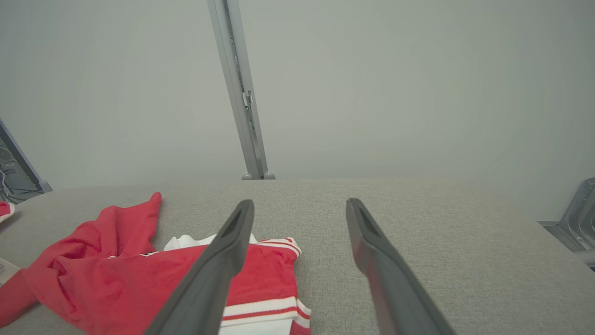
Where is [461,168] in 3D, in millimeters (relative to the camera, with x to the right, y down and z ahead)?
(475, 3, 649)

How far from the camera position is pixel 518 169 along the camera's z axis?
2.015ft

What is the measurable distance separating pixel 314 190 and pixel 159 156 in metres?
0.63

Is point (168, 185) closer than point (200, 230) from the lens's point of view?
No

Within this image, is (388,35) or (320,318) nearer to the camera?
(320,318)

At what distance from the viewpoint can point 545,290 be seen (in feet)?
0.68

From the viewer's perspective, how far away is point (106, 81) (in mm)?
684

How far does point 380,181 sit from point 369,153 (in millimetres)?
271

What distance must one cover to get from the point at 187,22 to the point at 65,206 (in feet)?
1.63

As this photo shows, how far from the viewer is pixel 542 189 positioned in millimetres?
626

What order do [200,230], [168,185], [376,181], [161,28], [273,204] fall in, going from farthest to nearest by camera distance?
[161,28], [168,185], [376,181], [273,204], [200,230]

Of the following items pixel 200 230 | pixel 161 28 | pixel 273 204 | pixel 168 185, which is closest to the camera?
pixel 200 230

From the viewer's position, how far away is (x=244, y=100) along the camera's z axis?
668 mm

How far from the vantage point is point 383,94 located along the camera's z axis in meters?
0.59

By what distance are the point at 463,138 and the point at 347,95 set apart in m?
0.33

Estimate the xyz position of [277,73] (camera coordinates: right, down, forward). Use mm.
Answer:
(-45, -248, 615)

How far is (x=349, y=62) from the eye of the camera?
1.872ft

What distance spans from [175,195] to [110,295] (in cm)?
25.3

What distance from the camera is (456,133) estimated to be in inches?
23.87

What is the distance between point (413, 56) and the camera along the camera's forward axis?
54.0 centimetres

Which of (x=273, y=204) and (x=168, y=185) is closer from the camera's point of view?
(x=273, y=204)

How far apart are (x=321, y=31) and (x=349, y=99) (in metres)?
0.18

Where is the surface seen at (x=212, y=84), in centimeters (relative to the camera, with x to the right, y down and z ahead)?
(-22.9, -23.0, 64.7)
